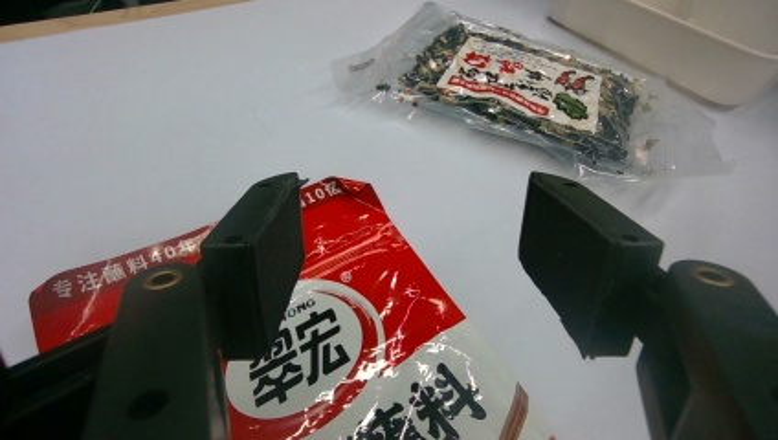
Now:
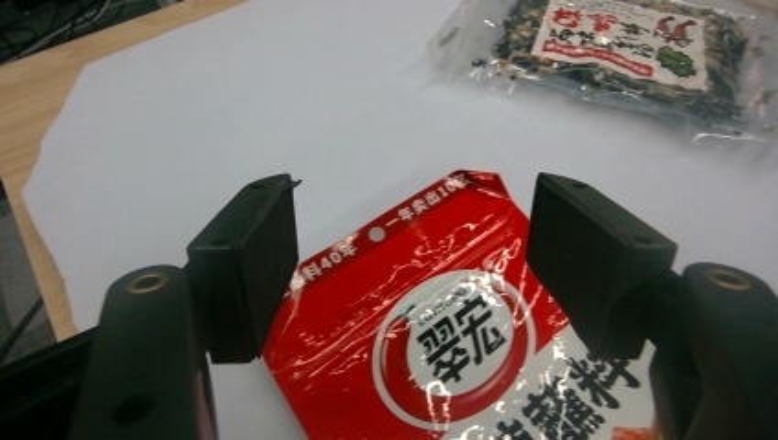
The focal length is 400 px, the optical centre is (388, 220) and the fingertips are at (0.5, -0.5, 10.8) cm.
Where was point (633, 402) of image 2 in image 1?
[474, 434]
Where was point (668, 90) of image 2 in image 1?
[560, 129]
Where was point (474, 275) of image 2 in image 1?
[330, 287]
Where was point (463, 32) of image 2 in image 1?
[377, 62]
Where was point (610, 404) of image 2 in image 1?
[448, 435]
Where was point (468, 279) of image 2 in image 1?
[323, 290]
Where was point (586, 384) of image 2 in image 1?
[427, 412]
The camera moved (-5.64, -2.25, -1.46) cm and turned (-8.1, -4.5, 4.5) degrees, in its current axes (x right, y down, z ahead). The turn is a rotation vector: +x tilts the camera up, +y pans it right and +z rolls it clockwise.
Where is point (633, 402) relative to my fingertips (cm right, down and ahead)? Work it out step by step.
Match in image 1: (474, 434)
Lens distortion: small
Without the rotation = (474, 434) rotated by (8.1, 4.5, -4.5) degrees = (515, 361)
Disparity in x = 515 - 633 = -118 px
Pixels from centre = 515 - 388 = 127 px
Depth = (focal length * move right - pixels from centre * move ahead) / disparity = (400 * (-5.64) - 127 * (-1.46)) / (-118) = (-2256 - (-185.42)) / (-118) = -2070.58 / (-118) = 17.5 cm
Right of the camera ~ 10.8 cm
Down from the camera ~ 8.1 cm
Offset = (right, down, depth) - fingertips = (10.8, 8.1, 17.5) - (0.5, -0.5, 10.8) = (10.3, 8.6, 6.7) cm
Between the fingers? no
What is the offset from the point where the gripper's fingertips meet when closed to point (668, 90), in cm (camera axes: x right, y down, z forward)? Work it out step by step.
Match in image 1: (560, 129)
Lens distortion: small
Without the rotation = (560, 129) rotated by (8.1, 4.5, -4.5) degrees = (597, 46)
Disparity in x = 597 - 668 = -71 px
Pixels from centre = 597 - 388 = 209 px
Depth = (focal length * move right - pixels from centre * move ahead) / disparity = (400 * (-5.64) - 209 * (-1.46)) / (-71) = (-2256 - (-305.14)) / (-71) = -1950.86 / (-71) = 27.5 cm
Right of the camera ~ 19.5 cm
Down from the camera ~ -9.1 cm
Offset = (right, down, depth) - fingertips = (19.5, -9.1, 27.5) - (0.5, -0.5, 10.8) = (19.0, -8.6, 16.7) cm
Between the fingers? no
